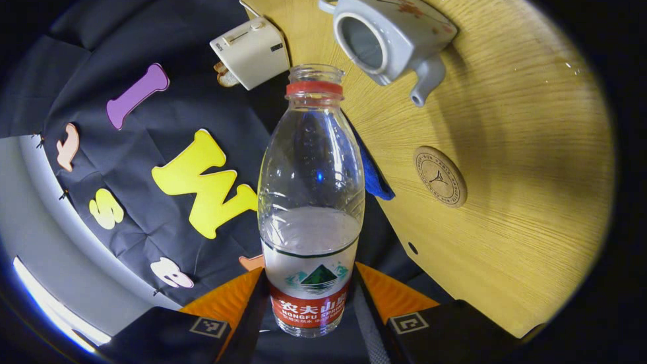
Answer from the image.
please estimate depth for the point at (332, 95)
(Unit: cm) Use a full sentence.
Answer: The point at (332, 95) has a depth from the camera of 8.9 cm.
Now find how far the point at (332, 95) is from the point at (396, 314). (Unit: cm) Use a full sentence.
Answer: A string stretched from the point at (396, 314) to the point at (332, 95) would measure 11.6 cm.
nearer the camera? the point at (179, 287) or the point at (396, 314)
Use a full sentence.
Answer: Between the point at (179, 287) and the point at (396, 314), the one that comes first in depth is the point at (396, 314).
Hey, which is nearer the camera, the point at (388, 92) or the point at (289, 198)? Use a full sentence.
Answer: Comparing the point at (388, 92) with the point at (289, 198), the nearer to the camera is the point at (289, 198).
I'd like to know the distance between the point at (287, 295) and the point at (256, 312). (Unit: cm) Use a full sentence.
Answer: distance from the point at (287, 295) to the point at (256, 312) is roughly 2.1 cm
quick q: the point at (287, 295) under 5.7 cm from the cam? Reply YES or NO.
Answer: NO.
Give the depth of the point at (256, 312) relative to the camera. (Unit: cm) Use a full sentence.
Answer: In camera coordinates, the point at (256, 312) has a depth of 8.5 cm.
